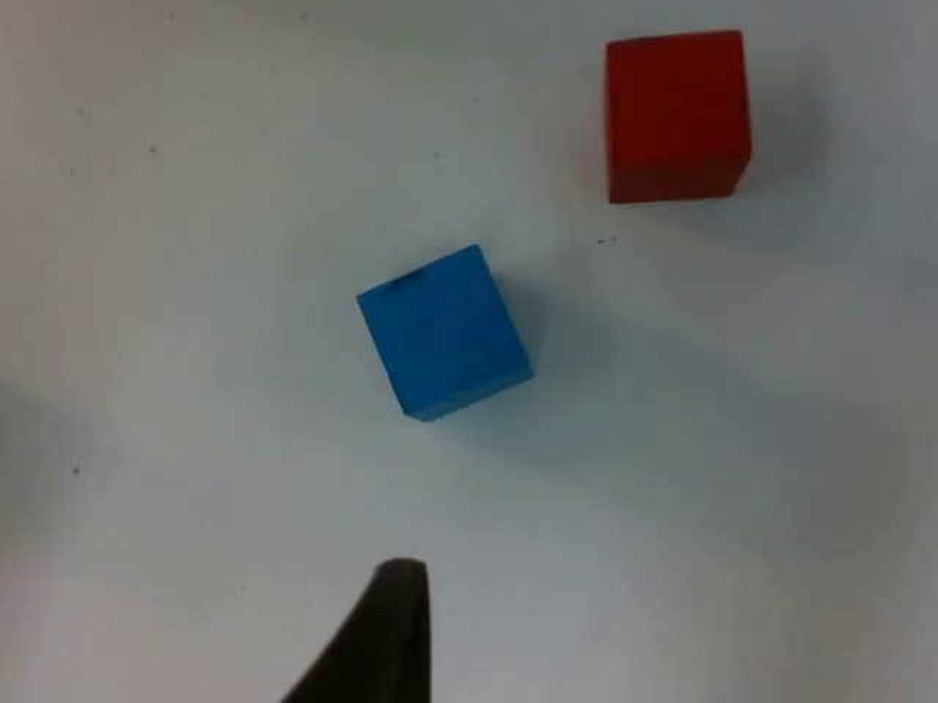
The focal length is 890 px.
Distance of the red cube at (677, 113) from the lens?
33.1 cm
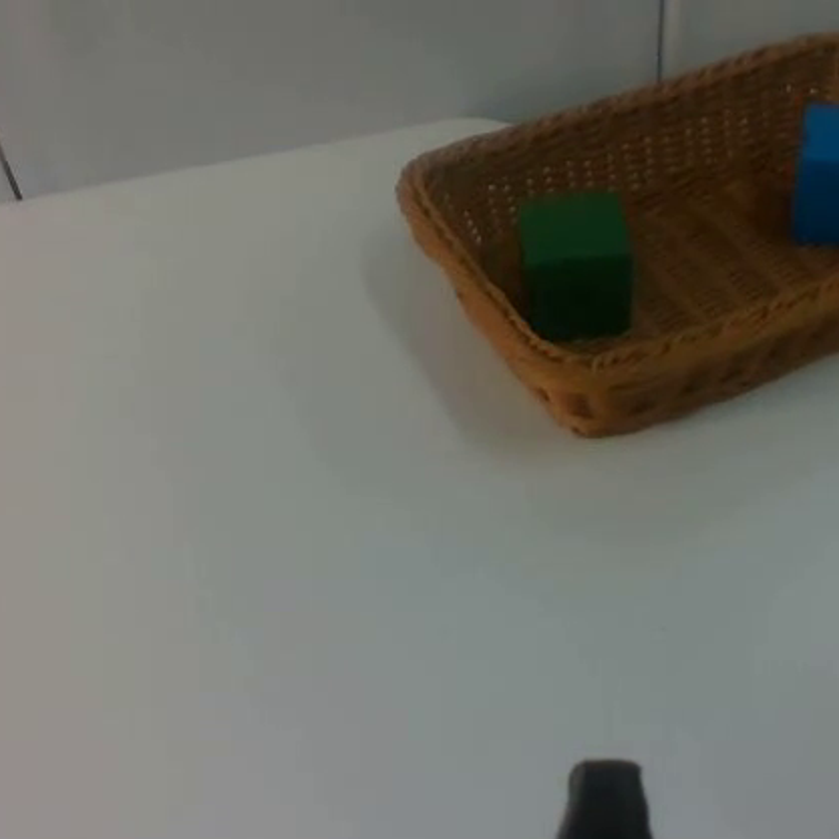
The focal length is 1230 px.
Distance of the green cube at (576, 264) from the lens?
56.7 cm
